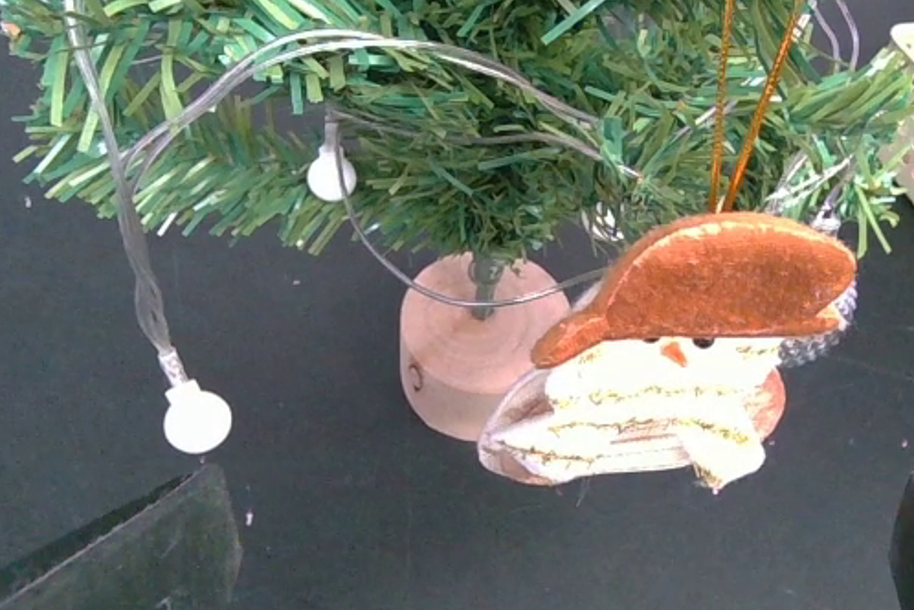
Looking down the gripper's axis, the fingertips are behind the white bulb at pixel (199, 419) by 0.071 meters.
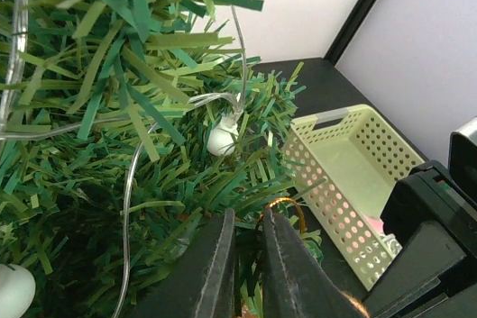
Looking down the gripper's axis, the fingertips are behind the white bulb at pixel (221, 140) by 0.052 meters.
